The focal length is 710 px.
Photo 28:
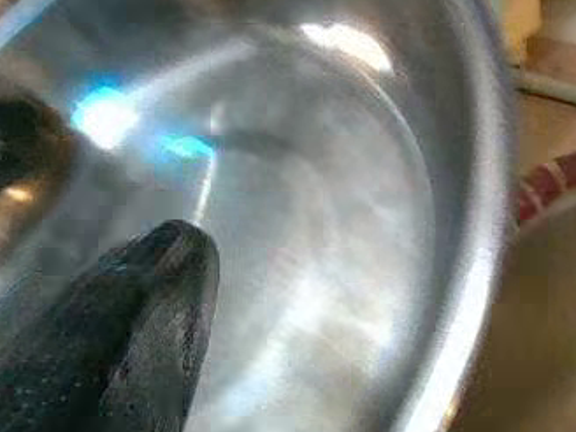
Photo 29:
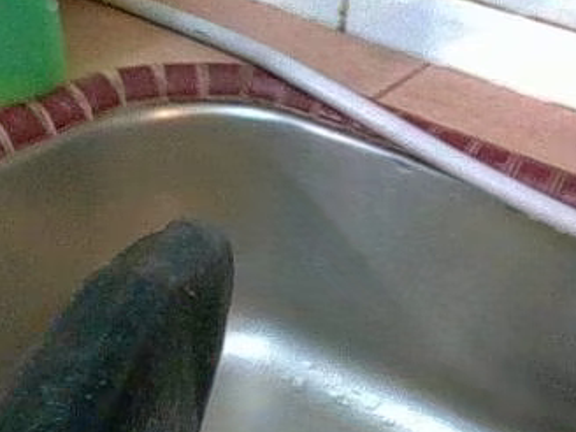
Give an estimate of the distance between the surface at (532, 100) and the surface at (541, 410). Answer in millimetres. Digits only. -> 146
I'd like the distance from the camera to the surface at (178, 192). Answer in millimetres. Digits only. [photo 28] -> 179
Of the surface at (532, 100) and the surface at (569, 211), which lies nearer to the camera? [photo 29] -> surface at (569, 211)
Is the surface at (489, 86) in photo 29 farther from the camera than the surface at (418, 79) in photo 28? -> Yes.
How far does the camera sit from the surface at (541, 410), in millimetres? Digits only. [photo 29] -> 309
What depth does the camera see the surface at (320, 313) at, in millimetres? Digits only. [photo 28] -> 143
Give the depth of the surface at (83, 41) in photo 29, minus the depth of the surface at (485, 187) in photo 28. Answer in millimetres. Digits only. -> 248
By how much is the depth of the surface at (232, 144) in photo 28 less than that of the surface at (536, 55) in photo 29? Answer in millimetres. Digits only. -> 153
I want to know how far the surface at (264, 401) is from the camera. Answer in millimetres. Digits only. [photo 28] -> 141
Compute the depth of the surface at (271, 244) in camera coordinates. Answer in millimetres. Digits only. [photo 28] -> 158
